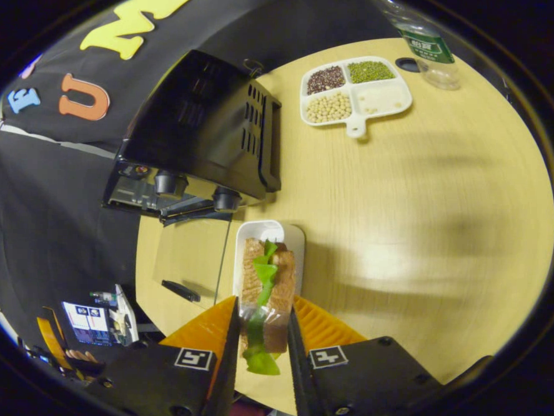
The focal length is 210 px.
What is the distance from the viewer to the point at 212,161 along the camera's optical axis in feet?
0.629

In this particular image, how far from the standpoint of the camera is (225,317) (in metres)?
0.102

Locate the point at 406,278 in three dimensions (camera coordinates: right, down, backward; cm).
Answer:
(12.0, 7.0, -14.4)

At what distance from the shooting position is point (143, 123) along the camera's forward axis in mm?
137

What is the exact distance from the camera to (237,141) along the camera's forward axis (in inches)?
8.79

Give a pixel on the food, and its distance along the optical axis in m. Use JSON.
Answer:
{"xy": [267, 289], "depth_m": 0.116}

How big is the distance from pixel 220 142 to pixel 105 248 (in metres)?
1.367

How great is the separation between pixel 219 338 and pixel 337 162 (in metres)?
0.222

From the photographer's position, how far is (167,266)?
1.494 feet

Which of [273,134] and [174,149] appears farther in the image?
[273,134]

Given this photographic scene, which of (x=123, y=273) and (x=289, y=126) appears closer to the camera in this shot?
(x=289, y=126)

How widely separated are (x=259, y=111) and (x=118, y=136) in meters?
0.768

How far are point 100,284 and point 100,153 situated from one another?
1046 mm

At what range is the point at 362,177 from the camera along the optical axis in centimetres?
20.0

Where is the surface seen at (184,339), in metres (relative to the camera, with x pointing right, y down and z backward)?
(-0.044, 0.074, -0.070)

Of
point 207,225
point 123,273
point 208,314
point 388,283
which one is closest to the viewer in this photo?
point 208,314

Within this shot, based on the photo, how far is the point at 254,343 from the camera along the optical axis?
100 millimetres

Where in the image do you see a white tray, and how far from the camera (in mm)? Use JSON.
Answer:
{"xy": [267, 233], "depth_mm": 244}

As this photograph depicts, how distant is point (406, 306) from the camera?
0.134 metres
